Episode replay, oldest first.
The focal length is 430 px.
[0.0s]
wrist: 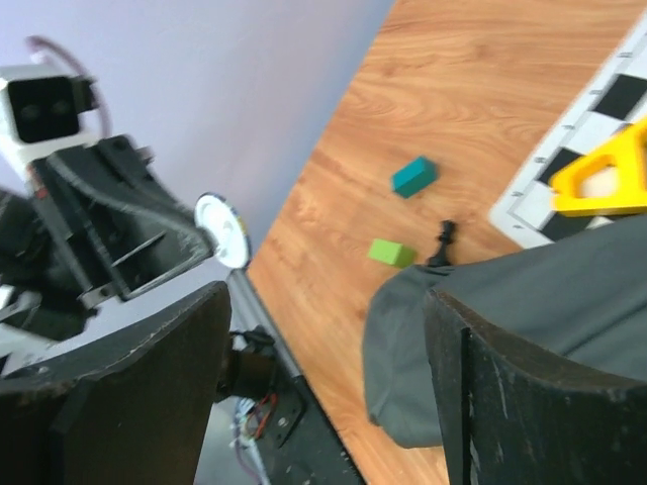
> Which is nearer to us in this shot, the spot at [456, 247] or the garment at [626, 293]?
The garment at [626, 293].
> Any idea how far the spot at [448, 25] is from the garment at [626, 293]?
482 mm.
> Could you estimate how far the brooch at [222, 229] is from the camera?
223 mm.
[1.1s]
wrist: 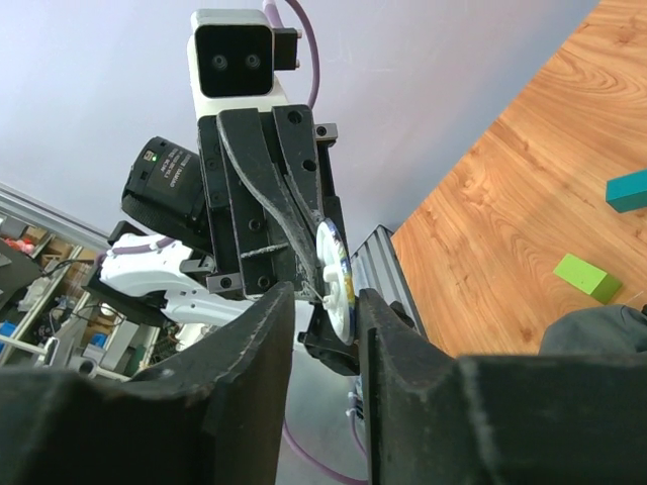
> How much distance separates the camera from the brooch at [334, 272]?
149 mm.
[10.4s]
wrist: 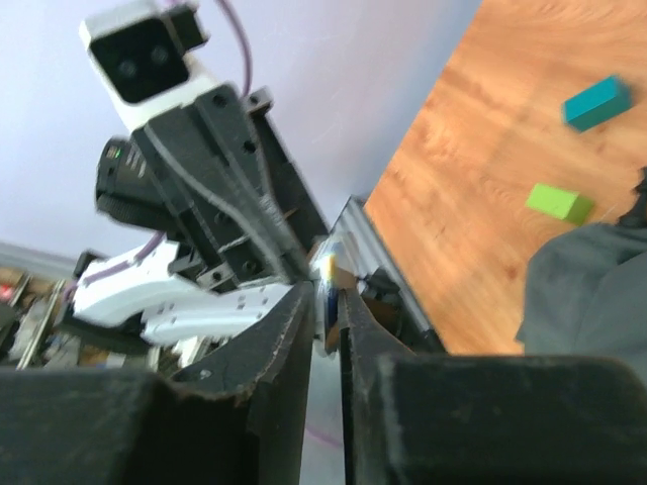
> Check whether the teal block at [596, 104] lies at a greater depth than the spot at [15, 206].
No.
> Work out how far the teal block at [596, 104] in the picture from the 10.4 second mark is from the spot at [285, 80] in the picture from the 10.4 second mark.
444 mm.
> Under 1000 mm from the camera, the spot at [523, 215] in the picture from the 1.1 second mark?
Yes.
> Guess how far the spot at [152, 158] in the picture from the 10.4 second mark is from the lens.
232 mm.
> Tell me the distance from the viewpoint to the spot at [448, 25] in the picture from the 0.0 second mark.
590 mm.
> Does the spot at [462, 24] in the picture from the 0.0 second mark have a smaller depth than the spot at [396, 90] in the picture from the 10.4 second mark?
Yes.
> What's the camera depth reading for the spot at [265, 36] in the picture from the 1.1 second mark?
235 mm.
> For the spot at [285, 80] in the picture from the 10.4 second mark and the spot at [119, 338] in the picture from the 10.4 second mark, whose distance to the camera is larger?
The spot at [285, 80] in the picture from the 10.4 second mark.
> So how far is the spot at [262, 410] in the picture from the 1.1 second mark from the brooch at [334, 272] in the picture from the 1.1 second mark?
63 mm.
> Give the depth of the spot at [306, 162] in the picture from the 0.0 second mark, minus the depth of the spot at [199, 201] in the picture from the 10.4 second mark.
555 mm.
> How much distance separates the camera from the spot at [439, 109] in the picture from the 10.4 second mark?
636 mm.
